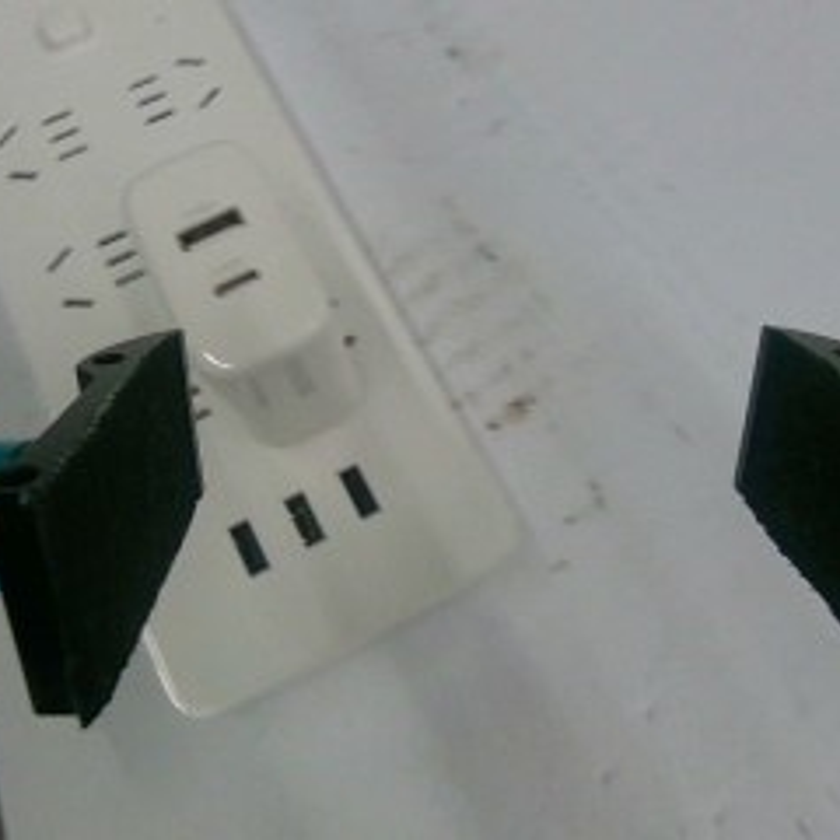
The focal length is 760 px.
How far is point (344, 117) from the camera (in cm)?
24.3
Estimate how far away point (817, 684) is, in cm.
19.3
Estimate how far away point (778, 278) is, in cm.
22.8
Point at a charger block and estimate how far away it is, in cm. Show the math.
Location: (159, 222)
Endpoints: (35, 380), (345, 225)
Span in pixels = √((345 − 35)² + (380 − 225)²) = 347 px
Real span ≈ 8.6 cm
Distance from the camera = focal length × real span ÷ span in pixels = 760 × 8.6 ÷ 347 = 18.8 cm
